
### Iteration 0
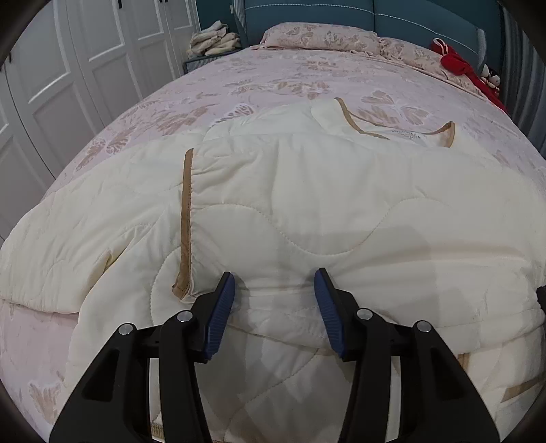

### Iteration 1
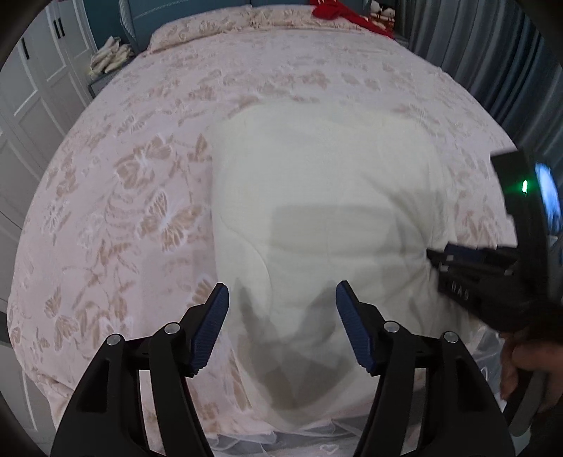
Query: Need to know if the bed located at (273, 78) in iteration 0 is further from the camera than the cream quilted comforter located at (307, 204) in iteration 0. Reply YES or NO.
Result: YES

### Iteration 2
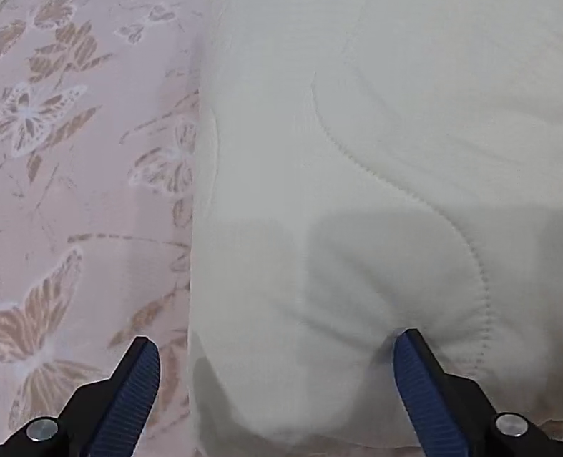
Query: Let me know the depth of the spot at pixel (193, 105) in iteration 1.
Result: 41.6 cm
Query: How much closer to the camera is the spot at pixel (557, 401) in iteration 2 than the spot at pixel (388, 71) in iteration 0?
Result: 41.3 cm
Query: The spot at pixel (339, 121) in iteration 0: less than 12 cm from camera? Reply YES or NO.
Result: NO
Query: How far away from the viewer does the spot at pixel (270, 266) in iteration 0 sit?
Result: 11.4 cm
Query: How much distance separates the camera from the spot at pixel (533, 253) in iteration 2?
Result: 11.8 cm
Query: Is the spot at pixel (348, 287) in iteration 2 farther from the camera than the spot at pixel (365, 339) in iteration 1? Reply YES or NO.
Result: YES
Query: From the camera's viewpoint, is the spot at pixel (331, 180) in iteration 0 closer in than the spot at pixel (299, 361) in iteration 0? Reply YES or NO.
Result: NO
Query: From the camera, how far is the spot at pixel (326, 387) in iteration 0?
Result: 7.3 cm
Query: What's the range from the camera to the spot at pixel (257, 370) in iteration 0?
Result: 8.1 cm
